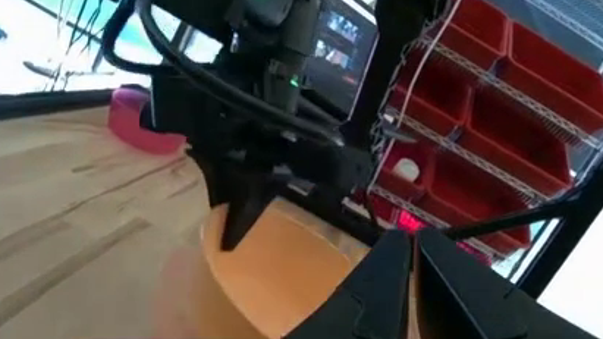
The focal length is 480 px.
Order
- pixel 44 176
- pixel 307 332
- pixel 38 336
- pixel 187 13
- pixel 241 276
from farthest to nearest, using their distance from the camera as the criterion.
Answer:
pixel 44 176 → pixel 241 276 → pixel 38 336 → pixel 187 13 → pixel 307 332

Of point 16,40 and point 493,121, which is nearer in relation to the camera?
point 493,121

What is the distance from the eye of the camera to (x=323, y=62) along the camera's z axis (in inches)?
51.36

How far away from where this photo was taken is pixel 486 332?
58mm

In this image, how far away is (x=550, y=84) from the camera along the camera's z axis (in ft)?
7.219

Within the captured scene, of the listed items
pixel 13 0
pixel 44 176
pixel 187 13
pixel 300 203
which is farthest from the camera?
pixel 13 0

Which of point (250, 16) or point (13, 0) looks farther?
point (13, 0)

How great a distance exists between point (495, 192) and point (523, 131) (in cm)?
35.3

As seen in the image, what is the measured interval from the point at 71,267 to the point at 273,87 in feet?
0.710

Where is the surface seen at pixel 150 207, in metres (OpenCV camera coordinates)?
(-0.162, 0.042, 0.538)

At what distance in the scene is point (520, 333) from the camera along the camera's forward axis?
2.25 inches

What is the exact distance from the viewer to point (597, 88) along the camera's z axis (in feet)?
7.515

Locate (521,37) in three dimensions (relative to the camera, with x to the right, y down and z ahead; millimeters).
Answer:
(1108, -666, 2280)

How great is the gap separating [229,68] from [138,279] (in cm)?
20.1

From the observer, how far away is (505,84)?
2212 millimetres

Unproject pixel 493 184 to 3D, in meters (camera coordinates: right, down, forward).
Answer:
(0.993, 0.076, 2.358)

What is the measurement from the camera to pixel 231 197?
0.364 m

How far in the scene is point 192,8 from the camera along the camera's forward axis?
0.280 meters

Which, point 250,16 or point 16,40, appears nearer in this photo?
point 250,16

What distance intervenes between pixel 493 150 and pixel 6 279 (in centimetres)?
221.9

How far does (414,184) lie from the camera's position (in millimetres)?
2240

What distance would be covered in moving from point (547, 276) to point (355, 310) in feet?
2.737

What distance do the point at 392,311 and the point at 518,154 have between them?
97.67 inches
